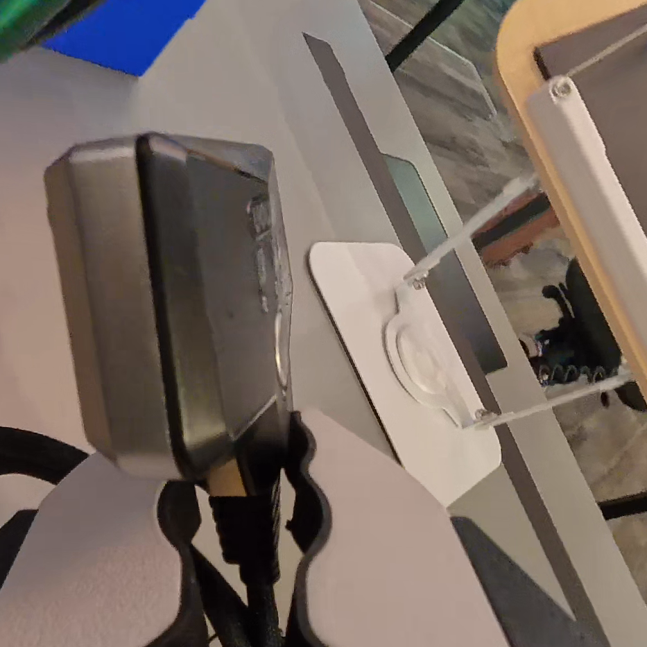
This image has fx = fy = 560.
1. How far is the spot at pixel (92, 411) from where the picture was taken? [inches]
The camera is 2.6 inches from the spot at pixel (92, 411).
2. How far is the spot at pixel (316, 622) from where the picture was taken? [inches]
The camera is 2.6 inches from the spot at pixel (316, 622).
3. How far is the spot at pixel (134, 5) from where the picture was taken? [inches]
The camera is 13.7 inches from the spot at pixel (134, 5).
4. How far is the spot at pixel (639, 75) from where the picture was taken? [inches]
The camera is 16.0 inches from the spot at pixel (639, 75).
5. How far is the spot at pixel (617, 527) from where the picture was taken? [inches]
The camera is 108.2 inches from the spot at pixel (617, 527).
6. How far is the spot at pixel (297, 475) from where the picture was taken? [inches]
The camera is 4.5 inches from the spot at pixel (297, 475).
